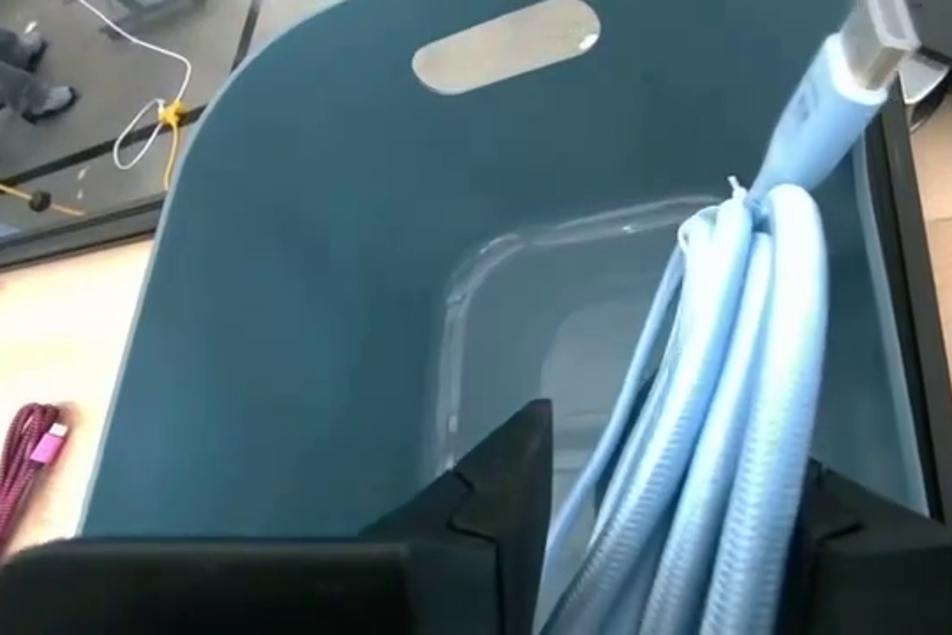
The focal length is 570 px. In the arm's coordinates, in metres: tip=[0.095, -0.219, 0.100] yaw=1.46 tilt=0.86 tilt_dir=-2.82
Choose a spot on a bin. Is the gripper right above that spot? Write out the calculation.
Bin: at (416, 237)
Going straight down, the gripper lands at: (716, 477)
Gap right in the image ≈ -0.098 m
Gap up in the image ≈ 0.092 m
Image right, in the arm's axes = (cos(yaw), sin(yaw)) = (cos(1.46), sin(1.46)) = (0.111, 0.994)
Image up, in the arm's axes = (-sin(yaw), cos(yaw)) = (-0.994, 0.111)
Move = gap right × image right + gap up × image up = -0.098 × (0.111, 0.994) + 0.092 × (-0.994, 0.111) = (-0.102, -0.087) m
New position = tip + move = (0.095, -0.219) + (-0.102, -0.087) = (-0.007, -0.306) m
Length of the move = √((-0.102)² + (-0.087)²) = 0.134 m
Lined up (within 0.02 m)? 0.134 ≥ 0.02, so no
